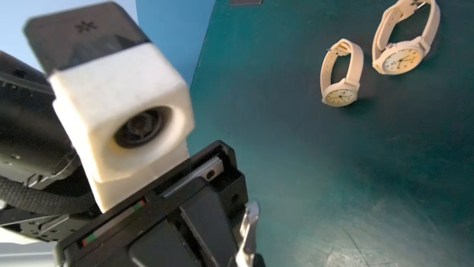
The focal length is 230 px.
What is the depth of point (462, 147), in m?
0.172
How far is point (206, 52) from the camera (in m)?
0.614
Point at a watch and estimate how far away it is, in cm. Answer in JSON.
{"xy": [397, 58], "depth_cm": 20.3}
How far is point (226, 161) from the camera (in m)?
0.138
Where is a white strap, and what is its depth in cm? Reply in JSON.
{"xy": [343, 48], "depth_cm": 26.0}
